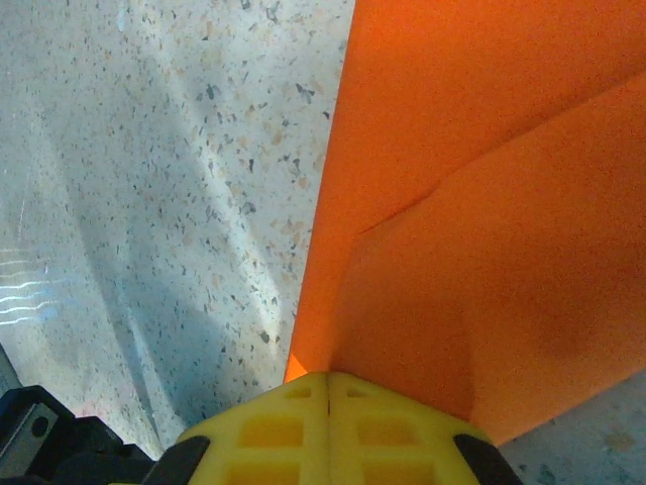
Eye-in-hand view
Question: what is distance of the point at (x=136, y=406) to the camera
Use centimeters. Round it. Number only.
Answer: 18

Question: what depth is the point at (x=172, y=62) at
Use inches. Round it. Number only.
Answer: 5

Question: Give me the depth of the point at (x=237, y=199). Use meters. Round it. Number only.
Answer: 0.11

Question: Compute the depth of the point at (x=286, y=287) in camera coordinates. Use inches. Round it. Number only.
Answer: 4

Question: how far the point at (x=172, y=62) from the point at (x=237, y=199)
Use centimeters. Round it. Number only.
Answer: 6

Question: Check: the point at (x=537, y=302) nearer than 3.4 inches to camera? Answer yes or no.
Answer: yes

